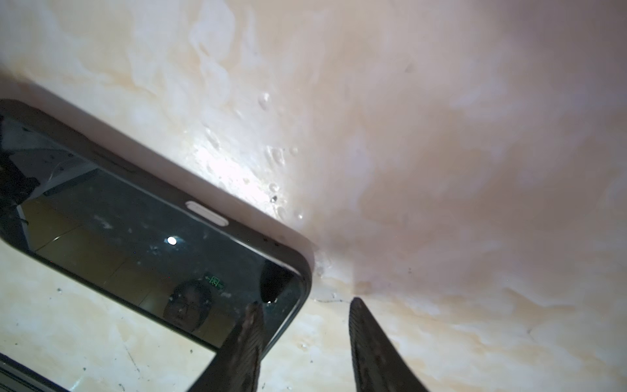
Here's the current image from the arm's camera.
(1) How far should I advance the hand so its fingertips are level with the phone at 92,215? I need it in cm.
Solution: 2.4 centimetres
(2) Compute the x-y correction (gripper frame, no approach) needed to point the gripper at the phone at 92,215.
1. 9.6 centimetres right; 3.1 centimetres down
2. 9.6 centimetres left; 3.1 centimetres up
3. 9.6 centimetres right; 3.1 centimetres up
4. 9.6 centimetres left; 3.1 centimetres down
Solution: 2. 9.6 centimetres left; 3.1 centimetres up
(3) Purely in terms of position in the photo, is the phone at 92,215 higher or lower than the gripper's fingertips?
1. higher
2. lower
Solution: 1. higher
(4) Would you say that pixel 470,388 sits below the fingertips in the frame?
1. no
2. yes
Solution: 2. yes
